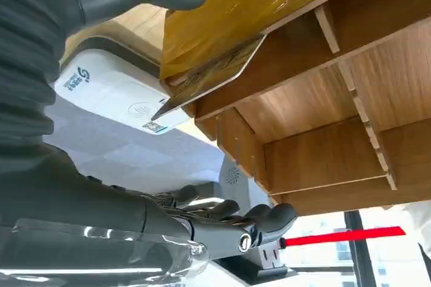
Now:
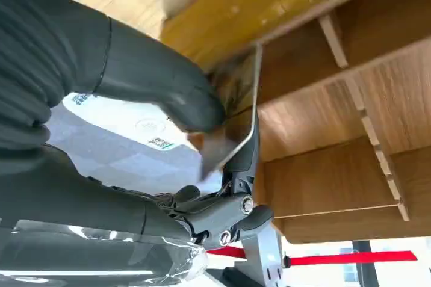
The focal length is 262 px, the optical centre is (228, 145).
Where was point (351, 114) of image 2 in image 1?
[344, 95]
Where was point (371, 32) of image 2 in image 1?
[360, 20]
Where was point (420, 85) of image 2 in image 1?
[405, 67]
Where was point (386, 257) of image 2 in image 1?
[377, 234]
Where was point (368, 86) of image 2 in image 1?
[358, 69]
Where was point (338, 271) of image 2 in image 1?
[332, 249]
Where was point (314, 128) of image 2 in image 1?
[309, 110]
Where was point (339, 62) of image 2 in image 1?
[332, 49]
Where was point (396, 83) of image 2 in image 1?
[384, 65]
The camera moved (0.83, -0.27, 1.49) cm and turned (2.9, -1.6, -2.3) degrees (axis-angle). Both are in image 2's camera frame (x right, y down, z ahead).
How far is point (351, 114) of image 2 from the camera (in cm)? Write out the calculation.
In image 1: (344, 95)
Lens distortion: small
Corrected for the turn = (344, 95) rotated by (-2.9, 1.6, 2.3) degrees = (354, 113)
Shift in x = 354 - 351 = 3 px, too small to triangulate
Estimated depth ≈ 18.6 cm
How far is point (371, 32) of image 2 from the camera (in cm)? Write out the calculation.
In image 1: (360, 20)
Lens distortion: small
Corrected for the turn = (360, 20) rotated by (-2.9, 1.6, 2.3) degrees = (371, 40)
Shift in y = 40 - 32 = 8 px, too small to triangulate
Estimated depth ≈ 11.2 cm
